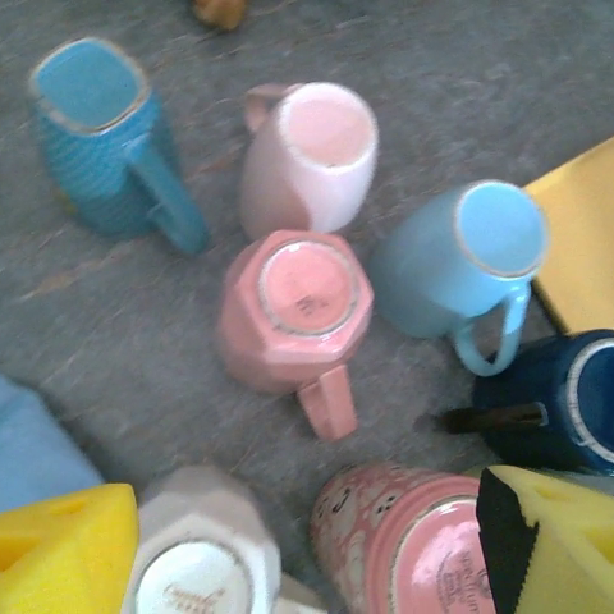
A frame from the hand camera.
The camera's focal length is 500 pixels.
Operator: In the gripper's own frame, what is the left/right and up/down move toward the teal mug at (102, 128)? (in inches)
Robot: left 3.8, up 1.8
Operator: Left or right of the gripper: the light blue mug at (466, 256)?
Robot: right
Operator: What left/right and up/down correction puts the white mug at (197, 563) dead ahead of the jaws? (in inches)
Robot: left 1.7, down 4.0
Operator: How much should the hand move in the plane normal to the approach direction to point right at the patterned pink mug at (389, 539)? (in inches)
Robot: right 1.4, down 4.1
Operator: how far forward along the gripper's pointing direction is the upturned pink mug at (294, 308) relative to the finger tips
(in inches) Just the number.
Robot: 5.4
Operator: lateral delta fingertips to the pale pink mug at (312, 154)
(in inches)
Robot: right 0.1
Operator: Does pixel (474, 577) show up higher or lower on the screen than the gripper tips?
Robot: lower
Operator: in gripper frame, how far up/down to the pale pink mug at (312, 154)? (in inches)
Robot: up 1.2
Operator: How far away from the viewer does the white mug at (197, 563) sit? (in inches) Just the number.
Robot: 7.7
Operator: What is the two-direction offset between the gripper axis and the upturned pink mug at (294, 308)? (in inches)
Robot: left 0.2, down 1.1
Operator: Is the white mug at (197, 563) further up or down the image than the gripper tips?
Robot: down
